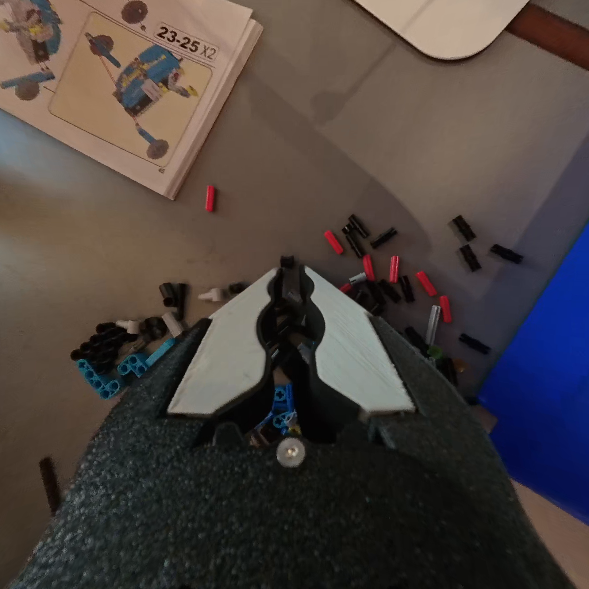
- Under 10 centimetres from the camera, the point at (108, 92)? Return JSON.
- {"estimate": false}
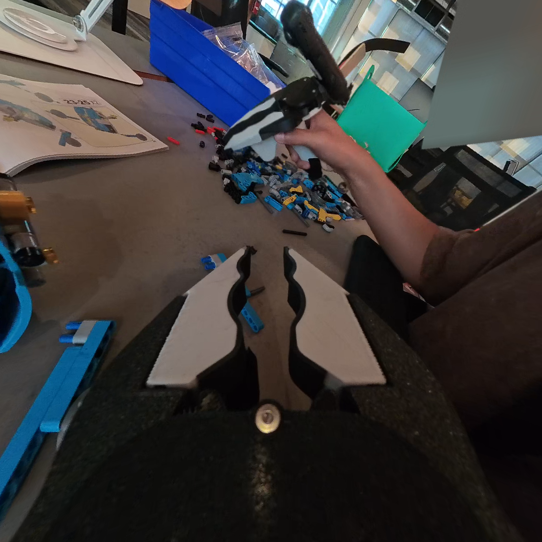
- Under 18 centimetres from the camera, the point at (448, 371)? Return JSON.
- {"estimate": false}
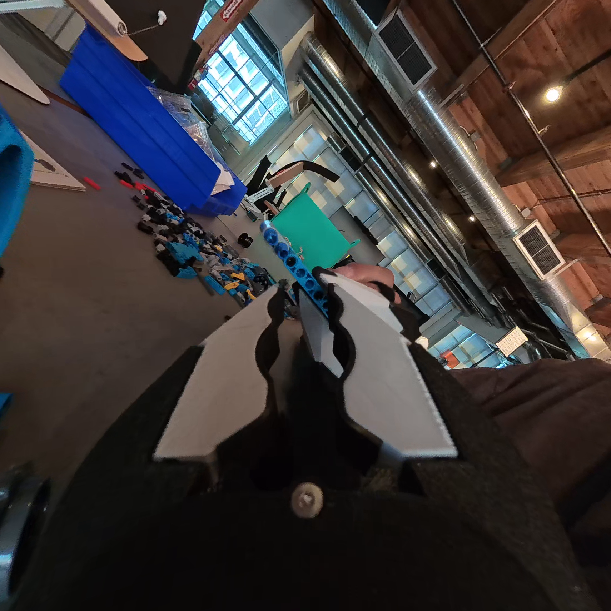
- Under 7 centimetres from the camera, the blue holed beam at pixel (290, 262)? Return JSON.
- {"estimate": false}
